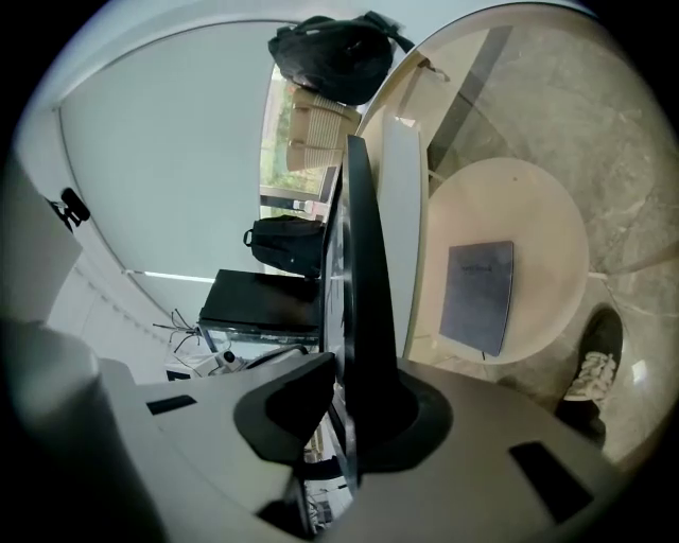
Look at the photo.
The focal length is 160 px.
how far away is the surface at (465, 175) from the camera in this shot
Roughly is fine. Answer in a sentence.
Relative to the camera, the surface at (465, 175) sits at a depth of 30 centimeters.

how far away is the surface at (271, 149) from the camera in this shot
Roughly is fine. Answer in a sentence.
Relative to the camera, the surface at (271, 149) sits at a depth of 75 centimeters.

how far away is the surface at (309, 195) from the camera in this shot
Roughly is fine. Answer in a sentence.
Relative to the camera, the surface at (309, 195) sits at a depth of 98 centimeters.

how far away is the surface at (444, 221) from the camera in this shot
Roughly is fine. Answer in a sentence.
Relative to the camera, the surface at (444, 221) sits at a depth of 37 centimeters.

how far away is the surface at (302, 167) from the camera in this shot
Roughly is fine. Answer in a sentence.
Relative to the camera, the surface at (302, 167) sits at a depth of 63 centimeters.

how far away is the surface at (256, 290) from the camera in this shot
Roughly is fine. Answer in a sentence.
Relative to the camera, the surface at (256, 290) sits at a depth of 93 centimeters.

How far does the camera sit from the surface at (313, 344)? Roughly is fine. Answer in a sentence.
Seen from the camera, the surface at (313, 344) lies at a depth of 92 centimeters.

